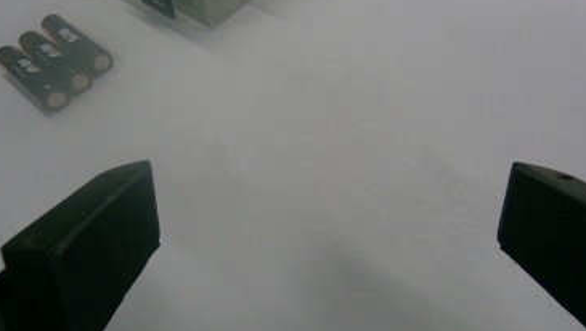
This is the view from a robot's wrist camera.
Find the depth of point (373, 198). Give it in centimetres.
It's about 16.2 centimetres away.
Find the depth of point (24, 138). Give it in centimetres.
It's about 17.8 centimetres away.
Find the depth of point (567, 155). Give it in centimetres.
It's about 17.2 centimetres away.
Find the depth of point (223, 322). Give it in centimetres.
It's about 13.9 centimetres away.
